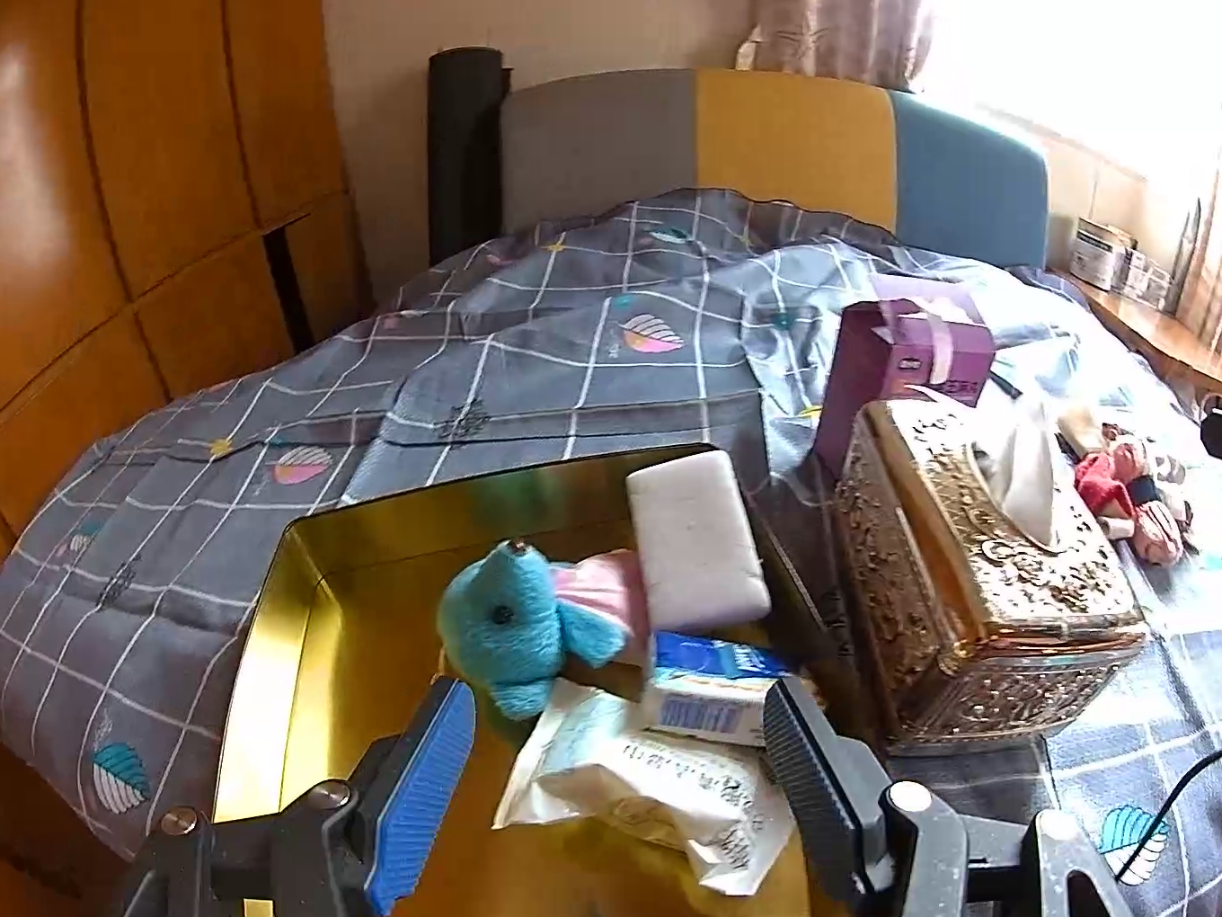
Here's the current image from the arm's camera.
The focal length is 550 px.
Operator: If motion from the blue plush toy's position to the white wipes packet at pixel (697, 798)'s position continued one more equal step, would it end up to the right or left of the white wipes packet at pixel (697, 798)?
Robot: right
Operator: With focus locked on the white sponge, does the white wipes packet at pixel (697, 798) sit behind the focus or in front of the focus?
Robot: in front of the focus
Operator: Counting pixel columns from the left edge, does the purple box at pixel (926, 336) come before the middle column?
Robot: no
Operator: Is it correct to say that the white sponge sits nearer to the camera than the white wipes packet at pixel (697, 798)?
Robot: no
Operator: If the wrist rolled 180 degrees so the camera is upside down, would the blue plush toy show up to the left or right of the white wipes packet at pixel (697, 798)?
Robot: right
